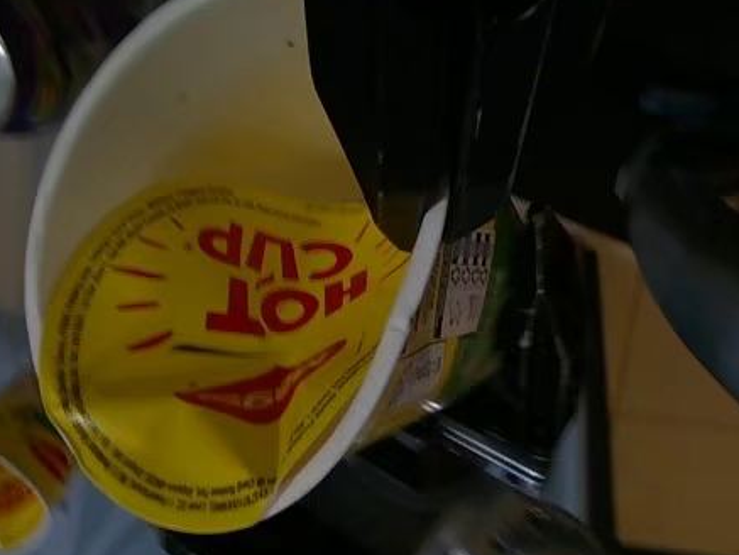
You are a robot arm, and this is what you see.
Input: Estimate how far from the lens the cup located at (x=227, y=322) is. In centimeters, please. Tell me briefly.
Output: 14.2 cm, roughly.
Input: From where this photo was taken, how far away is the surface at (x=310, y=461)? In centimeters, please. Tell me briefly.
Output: Depth: 10.4 cm.
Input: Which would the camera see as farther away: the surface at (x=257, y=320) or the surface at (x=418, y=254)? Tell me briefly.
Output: The surface at (x=257, y=320).
